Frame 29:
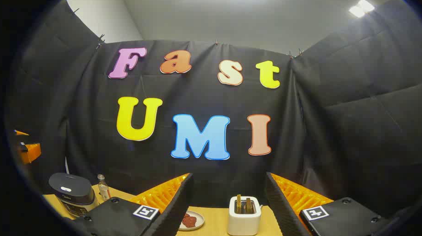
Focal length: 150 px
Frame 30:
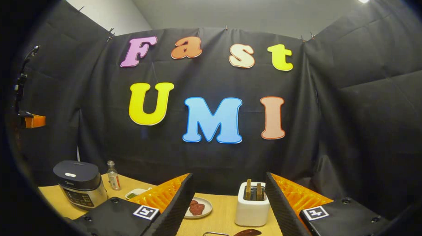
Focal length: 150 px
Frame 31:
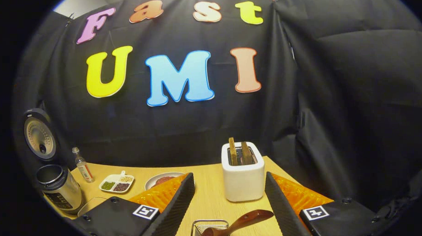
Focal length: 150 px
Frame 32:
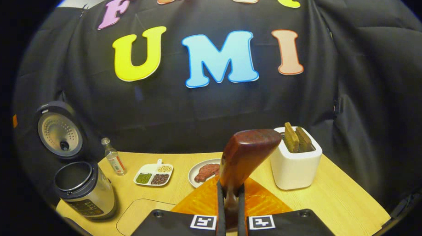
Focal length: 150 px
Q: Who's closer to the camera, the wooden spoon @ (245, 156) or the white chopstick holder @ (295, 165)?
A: The wooden spoon.
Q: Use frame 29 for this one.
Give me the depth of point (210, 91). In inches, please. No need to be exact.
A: 40 inches.
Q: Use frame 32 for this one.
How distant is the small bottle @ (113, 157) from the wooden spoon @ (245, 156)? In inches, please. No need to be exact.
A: 25 inches.
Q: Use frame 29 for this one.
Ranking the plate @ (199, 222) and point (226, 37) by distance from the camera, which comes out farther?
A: Point (226, 37).
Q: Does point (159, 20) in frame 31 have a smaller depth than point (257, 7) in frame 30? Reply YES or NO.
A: YES.
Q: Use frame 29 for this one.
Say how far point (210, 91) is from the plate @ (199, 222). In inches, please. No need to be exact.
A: 36 inches.
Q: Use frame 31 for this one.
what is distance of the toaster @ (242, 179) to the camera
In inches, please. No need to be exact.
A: 14 inches.
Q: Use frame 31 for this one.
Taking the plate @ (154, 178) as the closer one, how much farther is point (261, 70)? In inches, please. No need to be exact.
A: 11 inches.
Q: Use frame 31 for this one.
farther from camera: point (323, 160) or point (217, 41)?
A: Point (217, 41).
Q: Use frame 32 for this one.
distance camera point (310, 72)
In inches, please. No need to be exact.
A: 27 inches.
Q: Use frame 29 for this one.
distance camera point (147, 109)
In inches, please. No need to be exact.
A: 36 inches.
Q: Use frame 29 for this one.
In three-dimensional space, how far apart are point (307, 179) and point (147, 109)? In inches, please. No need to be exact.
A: 46 inches.
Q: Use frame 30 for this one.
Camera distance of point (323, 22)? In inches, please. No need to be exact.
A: 59 inches.
